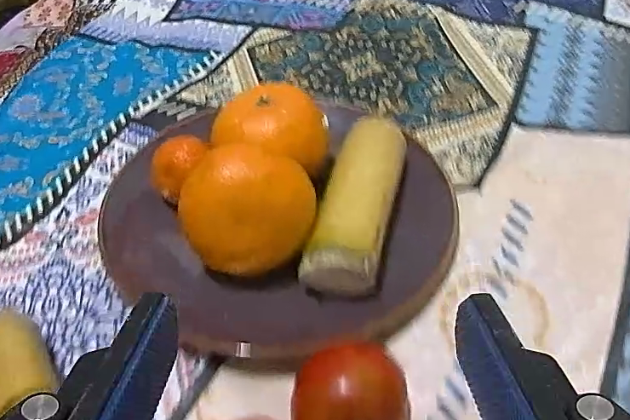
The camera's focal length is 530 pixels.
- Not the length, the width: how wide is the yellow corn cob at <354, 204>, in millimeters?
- 36 millimeters
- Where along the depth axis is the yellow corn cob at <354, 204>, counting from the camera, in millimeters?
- 255 millimeters
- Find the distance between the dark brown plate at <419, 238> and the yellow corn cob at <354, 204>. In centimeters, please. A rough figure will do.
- 4 centimeters
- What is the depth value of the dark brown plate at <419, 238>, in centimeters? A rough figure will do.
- 27 centimeters
